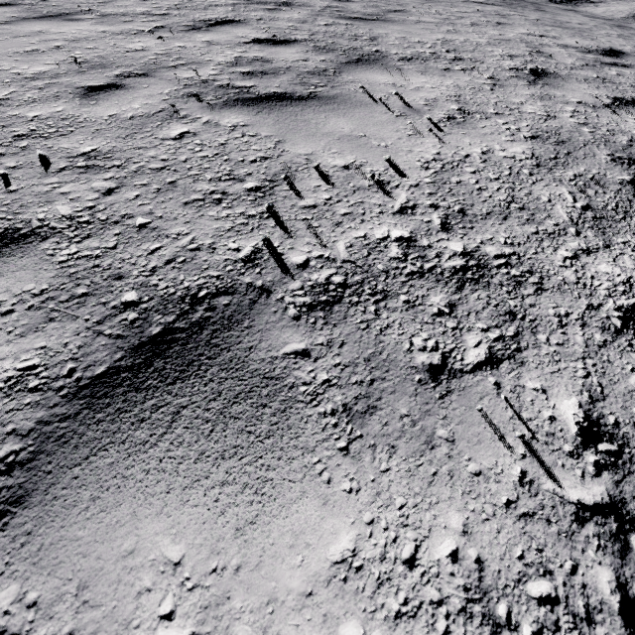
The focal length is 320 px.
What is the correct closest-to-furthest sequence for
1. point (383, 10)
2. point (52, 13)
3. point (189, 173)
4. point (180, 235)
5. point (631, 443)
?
point (631, 443) → point (180, 235) → point (189, 173) → point (52, 13) → point (383, 10)

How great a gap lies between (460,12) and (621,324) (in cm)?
922

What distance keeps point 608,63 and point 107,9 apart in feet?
24.5

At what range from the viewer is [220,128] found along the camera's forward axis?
7.48 ft

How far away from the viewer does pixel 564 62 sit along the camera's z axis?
445 centimetres

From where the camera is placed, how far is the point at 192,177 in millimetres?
1867

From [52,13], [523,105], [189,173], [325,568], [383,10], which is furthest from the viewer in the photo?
[383,10]

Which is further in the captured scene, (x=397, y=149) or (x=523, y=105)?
(x=523, y=105)

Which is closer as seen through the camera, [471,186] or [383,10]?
[471,186]

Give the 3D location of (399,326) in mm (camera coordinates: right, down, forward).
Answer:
(330, 38, 1278)

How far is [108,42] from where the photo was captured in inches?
137

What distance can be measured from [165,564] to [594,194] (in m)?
2.83

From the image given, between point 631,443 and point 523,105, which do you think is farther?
point 523,105

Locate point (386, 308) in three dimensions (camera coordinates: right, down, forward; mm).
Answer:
(290, -40, 1335)

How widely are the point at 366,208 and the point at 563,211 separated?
1177mm

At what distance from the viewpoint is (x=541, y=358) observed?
1.22 m

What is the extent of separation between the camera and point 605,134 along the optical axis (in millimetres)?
2719

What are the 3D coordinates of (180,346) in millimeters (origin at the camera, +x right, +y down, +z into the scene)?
(-503, 107, 1163)

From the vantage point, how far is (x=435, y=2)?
311 inches

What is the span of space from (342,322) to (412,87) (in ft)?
10.2

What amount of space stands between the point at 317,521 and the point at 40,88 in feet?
12.0

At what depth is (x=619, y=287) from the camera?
1.49m

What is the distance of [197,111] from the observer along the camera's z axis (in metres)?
2.44
